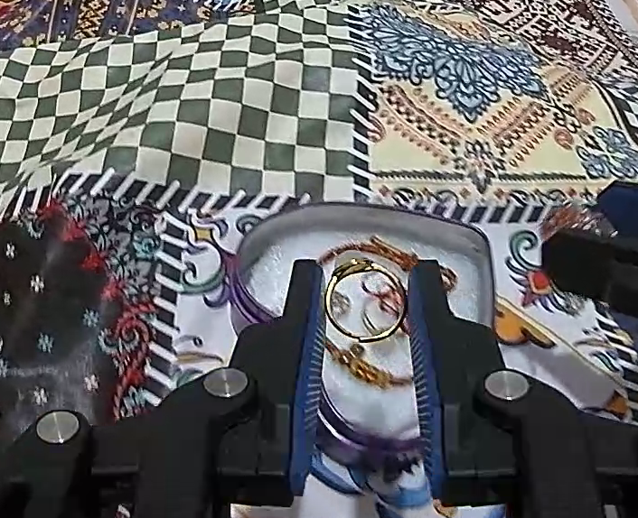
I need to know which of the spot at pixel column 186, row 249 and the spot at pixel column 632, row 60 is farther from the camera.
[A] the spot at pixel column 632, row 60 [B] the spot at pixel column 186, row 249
A
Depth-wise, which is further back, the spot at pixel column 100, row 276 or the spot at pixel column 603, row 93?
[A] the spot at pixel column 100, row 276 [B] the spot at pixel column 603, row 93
B
